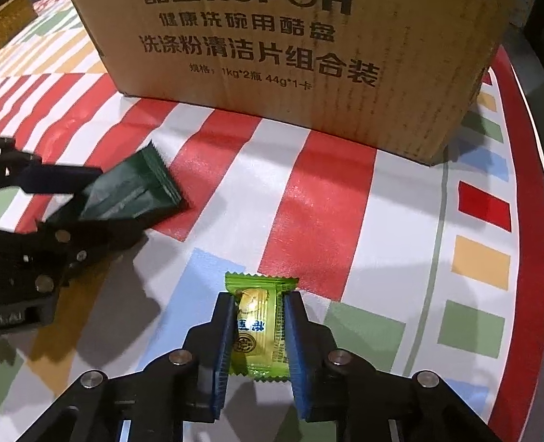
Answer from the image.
**Which one's further back, the spot at 306,228 or the spot at 200,372?**
Of the spot at 306,228 and the spot at 200,372, the one with the larger depth is the spot at 306,228.

**depth of the spot at 172,369**
From the look of it, the spot at 172,369 is 70 mm from the camera.

**What distance is the spot at 334,410 from the camera at?**
Looking through the camera, the spot at 334,410 is about 66 mm away.

**Relative to the camera, is the spot at 19,271 nearer than the spot at 448,86?**
Yep.

**Distance of the spot at 314,213 from the lens?**
The camera's distance to the spot at 314,213 comes out to 144 mm.

**what is distance between the spot at 314,213 and the spot at 200,372**
A string stretched from the spot at 314,213 to the spot at 200,372 would measure 93 mm.

**Measure the spot at 334,410 to the spot at 19,271, straight line.**
The distance from the spot at 334,410 to the spot at 19,271 is 107 mm.

